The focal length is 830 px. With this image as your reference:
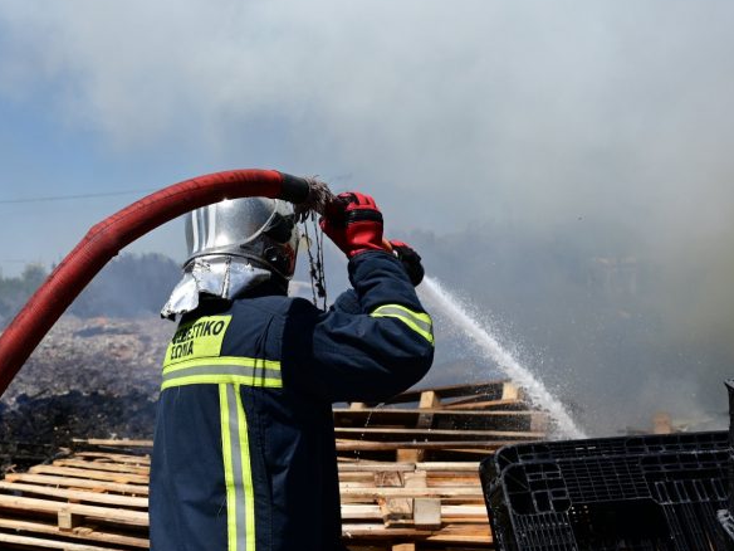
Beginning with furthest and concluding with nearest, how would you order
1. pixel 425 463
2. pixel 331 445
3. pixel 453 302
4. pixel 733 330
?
pixel 453 302, pixel 733 330, pixel 425 463, pixel 331 445

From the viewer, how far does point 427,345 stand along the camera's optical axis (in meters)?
2.32

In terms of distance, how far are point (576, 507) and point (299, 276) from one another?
141 cm

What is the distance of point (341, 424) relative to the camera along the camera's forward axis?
6642 mm

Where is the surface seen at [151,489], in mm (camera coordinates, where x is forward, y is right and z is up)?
(2476, -660, -657)

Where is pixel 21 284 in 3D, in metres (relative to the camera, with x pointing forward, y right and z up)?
(21.03, -9.13, -0.26)

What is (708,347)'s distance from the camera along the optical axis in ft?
44.9

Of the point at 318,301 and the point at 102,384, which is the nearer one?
the point at 318,301

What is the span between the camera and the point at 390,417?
21.6ft

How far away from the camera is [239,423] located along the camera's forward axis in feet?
7.39

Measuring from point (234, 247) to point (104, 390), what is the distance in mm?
8445

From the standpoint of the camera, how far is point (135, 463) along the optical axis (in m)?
6.04

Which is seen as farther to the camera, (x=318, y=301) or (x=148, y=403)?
(x=148, y=403)

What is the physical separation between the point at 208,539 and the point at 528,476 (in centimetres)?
109

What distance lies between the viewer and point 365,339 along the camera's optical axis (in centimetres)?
225

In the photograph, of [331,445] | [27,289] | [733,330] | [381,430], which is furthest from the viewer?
[27,289]

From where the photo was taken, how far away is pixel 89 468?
5833 mm

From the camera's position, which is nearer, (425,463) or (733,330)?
(425,463)

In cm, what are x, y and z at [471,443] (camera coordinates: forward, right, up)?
(583, 71, -116)

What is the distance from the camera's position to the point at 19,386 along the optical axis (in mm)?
11555

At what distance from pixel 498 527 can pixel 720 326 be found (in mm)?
11875

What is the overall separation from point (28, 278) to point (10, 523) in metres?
17.5

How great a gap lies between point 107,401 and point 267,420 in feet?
27.0
